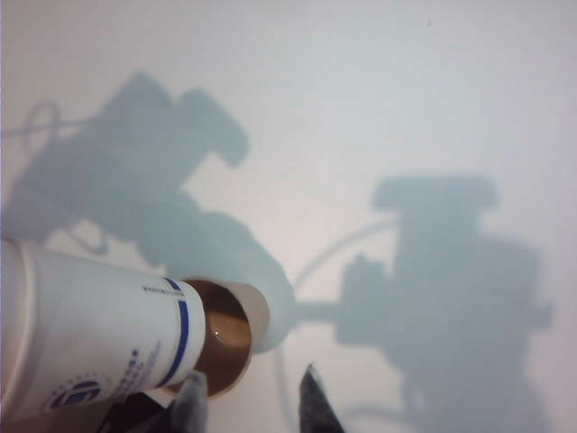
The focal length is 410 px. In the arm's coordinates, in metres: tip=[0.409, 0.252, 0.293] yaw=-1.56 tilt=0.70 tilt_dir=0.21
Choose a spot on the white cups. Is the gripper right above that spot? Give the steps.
White cups: pixel (91, 338)
Where the gripper would land: (334, 301)
Offset right in the picture ≈ -0.077 m
Offset up in the picture ≈ -0.003 m
Picture right, in the arm's axes = (cos(yaw), sin(yaw)) = (cos(-1.56), sin(-1.56)) = (0.011, -1.000)
Picture up, in the arm's axes = (-sin(yaw), cos(yaw)) = (1.000, 0.011)
Move = offset right × picture right + offset up × picture up = -0.077 × (0.011, -1.000) + (-0.003) × (1.000, 0.011) = (-0.004, 0.077) m
Goal = tip + move = (0.409, 0.252) + (-0.004, 0.077) = (0.405, 0.329) m
Distance to move = √((-0.004)² + 0.077²) = 0.077 m
Lined up (within 0.02 m)? 0.077 ≥ 0.02, so no
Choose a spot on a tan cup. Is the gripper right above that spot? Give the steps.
Tan cup: pixel (230, 329)
Where the gripper would land: (334, 301)
Offset right in the picture ≈ -0.085 m
Offset up in the picture ≈ -0.026 m
Picture right, in the arm's axes = (cos(yaw), sin(yaw)) = (cos(-1.56), sin(-1.56)) = (0.011, -1.000)
Picture up, in the arm's axes = (-sin(yaw), cos(yaw)) = (1.000, 0.011)
Move = offset right × picture right + offset up × picture up = -0.085 × (0.011, -1.000) + (-0.026) × (1.000, 0.011) = (-0.027, 0.085) m
Goal = tip + move = (0.409, 0.252) + (-0.027, 0.085) = (0.382, 0.337) m
Distance to move = √((-0.027)² + 0.085²) = 0.089 m
Lined up (within 0.02 m)? 0.089 ≥ 0.02, so no
